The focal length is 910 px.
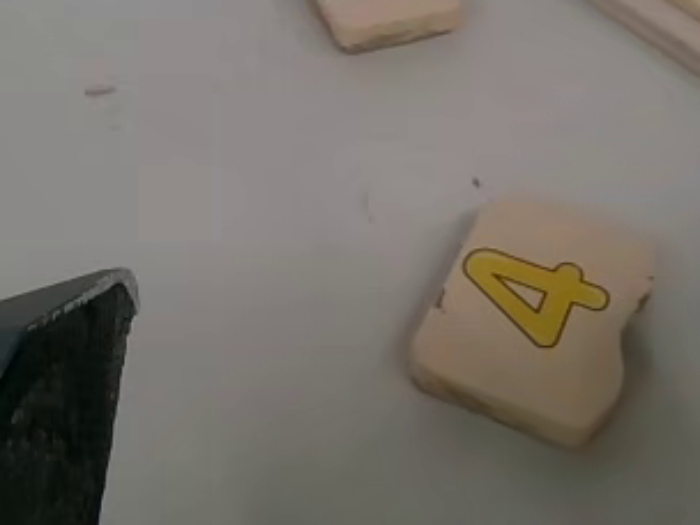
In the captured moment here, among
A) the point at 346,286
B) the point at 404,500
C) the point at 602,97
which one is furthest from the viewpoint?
the point at 602,97

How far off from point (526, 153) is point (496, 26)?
3.8 cm

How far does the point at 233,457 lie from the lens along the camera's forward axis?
11.7 centimetres

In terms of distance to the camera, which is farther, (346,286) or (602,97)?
(602,97)

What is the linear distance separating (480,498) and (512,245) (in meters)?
0.04

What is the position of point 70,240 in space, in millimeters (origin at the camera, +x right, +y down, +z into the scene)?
(-43, -3, 141)

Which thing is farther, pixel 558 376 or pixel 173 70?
pixel 173 70

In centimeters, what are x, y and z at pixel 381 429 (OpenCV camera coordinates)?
(0.4, 2.2, 12.0)

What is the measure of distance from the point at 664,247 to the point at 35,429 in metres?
0.10

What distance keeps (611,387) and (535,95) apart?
66 mm

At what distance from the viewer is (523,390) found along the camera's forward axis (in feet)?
0.39

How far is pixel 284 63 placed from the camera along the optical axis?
171mm

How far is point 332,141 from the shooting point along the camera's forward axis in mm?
157

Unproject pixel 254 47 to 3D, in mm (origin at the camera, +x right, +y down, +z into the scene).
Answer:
(-19, -42, 174)

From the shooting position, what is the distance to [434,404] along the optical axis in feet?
0.40

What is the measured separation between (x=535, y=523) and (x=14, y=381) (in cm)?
6.7

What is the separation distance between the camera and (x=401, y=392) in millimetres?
124

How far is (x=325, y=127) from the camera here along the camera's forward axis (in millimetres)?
159

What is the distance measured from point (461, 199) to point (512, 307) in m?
0.03

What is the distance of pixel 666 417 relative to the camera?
122 millimetres

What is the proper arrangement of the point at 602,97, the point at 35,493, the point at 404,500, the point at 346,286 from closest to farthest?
1. the point at 35,493
2. the point at 404,500
3. the point at 346,286
4. the point at 602,97

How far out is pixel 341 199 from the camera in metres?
0.15

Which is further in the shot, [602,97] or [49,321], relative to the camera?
[602,97]
